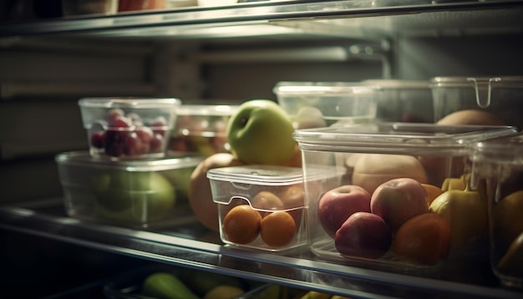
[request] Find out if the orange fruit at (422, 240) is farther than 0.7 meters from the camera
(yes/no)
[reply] yes
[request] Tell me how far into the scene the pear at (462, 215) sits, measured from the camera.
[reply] 1.15 meters
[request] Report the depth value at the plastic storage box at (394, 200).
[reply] 1.17 meters
